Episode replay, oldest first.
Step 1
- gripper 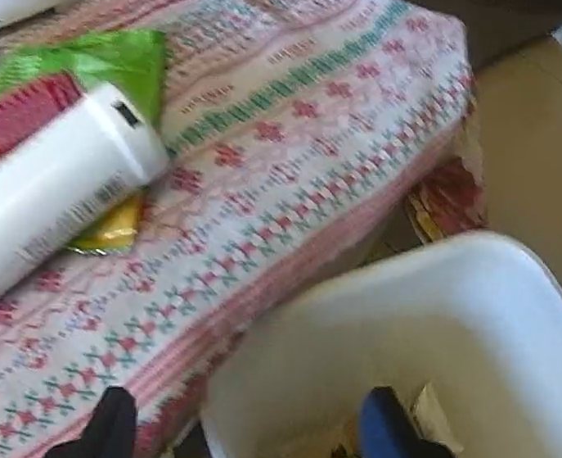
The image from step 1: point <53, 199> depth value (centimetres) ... 19.7
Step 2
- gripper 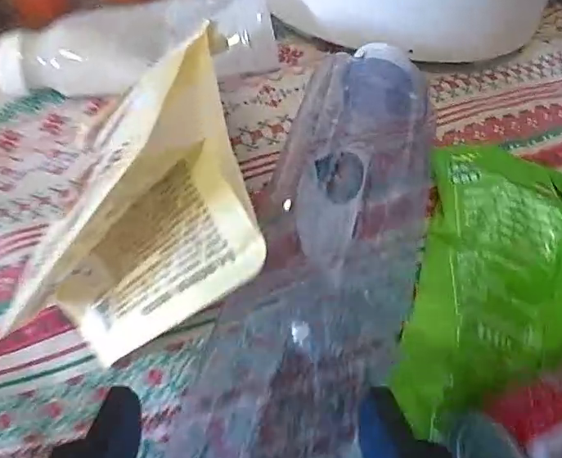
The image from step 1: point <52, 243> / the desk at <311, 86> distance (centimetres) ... 18.2
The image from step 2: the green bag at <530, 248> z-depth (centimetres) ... 18.6
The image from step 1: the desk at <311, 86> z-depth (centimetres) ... 30.6
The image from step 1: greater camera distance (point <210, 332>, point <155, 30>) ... point <155, 30>
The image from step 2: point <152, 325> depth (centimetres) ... 15.7
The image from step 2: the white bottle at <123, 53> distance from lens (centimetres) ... 25.6
